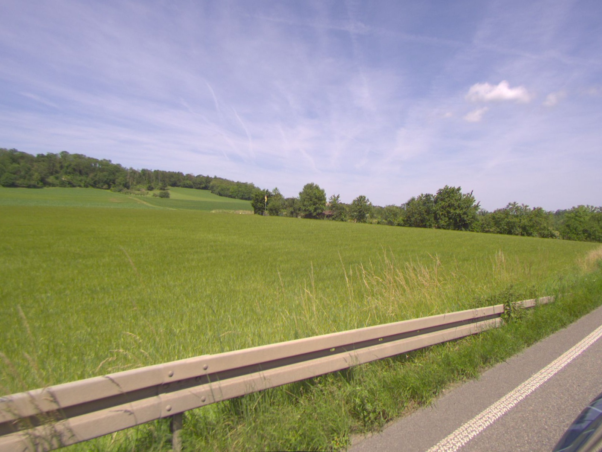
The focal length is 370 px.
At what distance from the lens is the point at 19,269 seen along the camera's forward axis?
14.9 m

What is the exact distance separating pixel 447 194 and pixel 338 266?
6593 cm

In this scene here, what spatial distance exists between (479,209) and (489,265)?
60297mm

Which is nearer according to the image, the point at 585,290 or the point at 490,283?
the point at 585,290

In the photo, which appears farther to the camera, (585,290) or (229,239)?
(229,239)

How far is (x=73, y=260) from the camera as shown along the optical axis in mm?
17190

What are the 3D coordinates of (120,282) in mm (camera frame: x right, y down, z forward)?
(-6212, 1878, 12837)

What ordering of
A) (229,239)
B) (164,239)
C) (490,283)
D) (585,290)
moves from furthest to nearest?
(229,239) → (164,239) → (490,283) → (585,290)

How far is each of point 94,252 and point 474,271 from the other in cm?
1975

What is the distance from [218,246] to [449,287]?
48.6 ft

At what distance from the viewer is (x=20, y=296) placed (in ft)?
35.5

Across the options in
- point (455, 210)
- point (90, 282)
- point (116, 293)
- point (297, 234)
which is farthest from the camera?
point (455, 210)

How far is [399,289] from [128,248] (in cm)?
1639

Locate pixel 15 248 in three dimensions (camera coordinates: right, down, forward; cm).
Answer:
(-1539, 117, 2012)

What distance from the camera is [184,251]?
21026 millimetres

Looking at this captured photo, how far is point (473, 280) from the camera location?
1671 centimetres

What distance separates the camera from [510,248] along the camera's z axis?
3251 cm

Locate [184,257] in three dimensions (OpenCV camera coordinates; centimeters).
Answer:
(-611, 159, 1956)

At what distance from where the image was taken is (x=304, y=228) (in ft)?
150

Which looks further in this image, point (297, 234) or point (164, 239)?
point (297, 234)

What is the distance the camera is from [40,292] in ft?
36.8

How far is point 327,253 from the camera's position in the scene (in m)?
23.5

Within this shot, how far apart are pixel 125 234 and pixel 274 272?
19.0 metres
